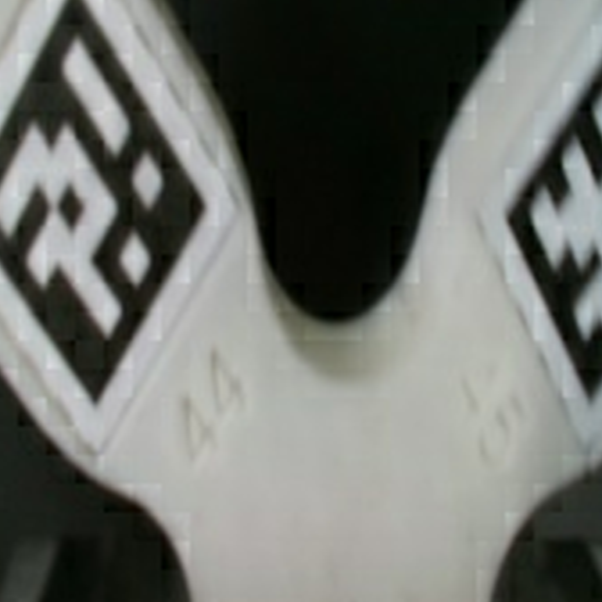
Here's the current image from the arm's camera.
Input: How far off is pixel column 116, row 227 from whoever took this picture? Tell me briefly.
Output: Pixel column 116, row 227 lies at roughly 64 millimeters from the camera.
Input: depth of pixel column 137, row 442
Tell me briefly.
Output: Along the camera's viewing axis, pixel column 137, row 442 is 69 millimeters out.
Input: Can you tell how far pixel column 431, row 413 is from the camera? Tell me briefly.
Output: In camera coordinates, pixel column 431, row 413 has a depth of 73 millimeters.
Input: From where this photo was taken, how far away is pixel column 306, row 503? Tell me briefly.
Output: Measured from the camera, pixel column 306, row 503 is 73 millimeters away.
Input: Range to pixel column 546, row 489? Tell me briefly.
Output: From the viewpoint of this photo, pixel column 546, row 489 is 76 millimeters away.
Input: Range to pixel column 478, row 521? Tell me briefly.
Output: Pixel column 478, row 521 is at a depth of 76 millimeters.
